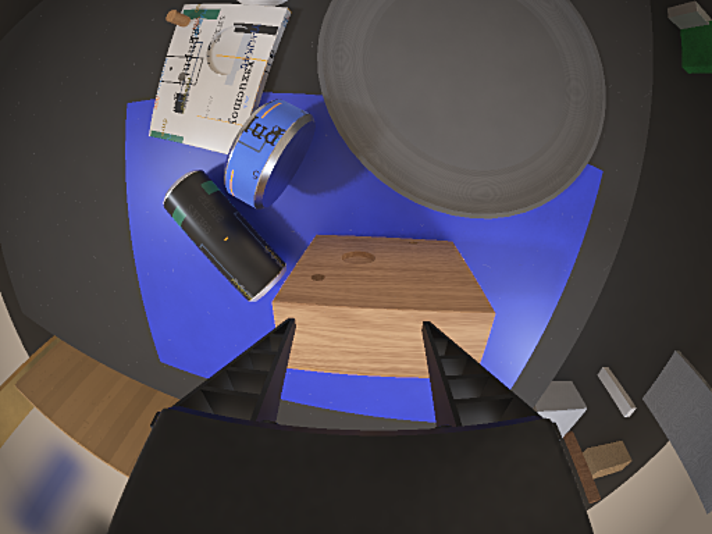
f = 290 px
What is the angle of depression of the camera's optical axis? 65 deg
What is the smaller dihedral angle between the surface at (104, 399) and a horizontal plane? 90 deg
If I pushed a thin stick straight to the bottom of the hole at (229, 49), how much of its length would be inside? 0.5 centimeters
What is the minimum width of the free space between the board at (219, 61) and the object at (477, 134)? 4.0 centimeters
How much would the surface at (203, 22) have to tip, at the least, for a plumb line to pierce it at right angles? 0 deg
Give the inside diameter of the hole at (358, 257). 2.7 centimeters
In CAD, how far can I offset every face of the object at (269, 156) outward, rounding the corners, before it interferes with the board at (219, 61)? 2.0 centimeters
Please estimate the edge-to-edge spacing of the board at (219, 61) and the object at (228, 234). 2.1 centimeters
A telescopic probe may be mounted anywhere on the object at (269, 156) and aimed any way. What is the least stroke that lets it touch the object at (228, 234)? 2.5 centimeters
